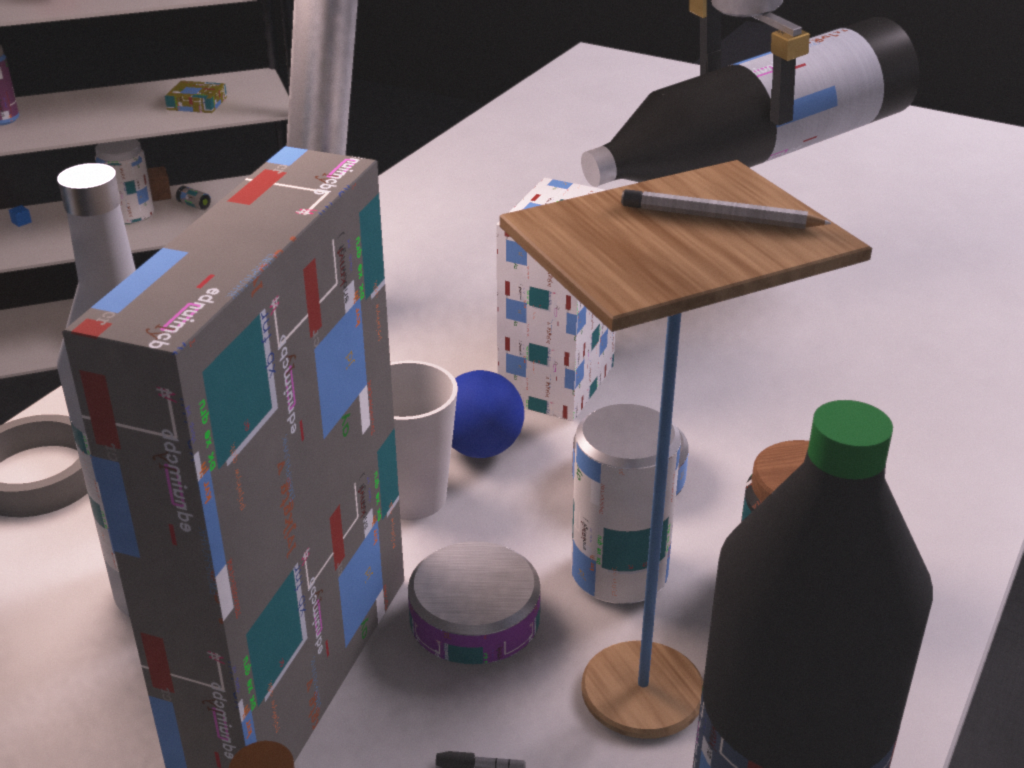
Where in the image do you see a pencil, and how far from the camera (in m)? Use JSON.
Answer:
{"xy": [721, 209], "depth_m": 0.604}

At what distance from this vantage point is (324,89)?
983 mm

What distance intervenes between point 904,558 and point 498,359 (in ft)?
1.781

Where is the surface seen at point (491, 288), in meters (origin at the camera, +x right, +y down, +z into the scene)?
(-0.019, -0.089, 1.185)

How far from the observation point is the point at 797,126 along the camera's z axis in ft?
3.516

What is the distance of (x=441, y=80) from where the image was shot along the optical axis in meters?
3.442

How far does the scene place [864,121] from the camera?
1118 mm

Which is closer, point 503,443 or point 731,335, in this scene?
point 503,443

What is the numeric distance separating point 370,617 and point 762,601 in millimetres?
365

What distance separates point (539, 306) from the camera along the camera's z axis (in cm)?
96.6

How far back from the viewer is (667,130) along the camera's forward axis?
40.63 inches

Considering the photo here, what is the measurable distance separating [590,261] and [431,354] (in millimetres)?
529

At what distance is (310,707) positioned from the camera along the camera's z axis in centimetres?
74.4

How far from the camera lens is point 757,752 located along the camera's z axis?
1.777 feet

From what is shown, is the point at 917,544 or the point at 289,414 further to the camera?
the point at 917,544

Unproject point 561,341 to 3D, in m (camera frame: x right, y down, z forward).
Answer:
(0.038, -0.033, 0.974)

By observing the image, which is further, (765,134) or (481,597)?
(765,134)

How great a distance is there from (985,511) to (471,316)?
46.6 centimetres
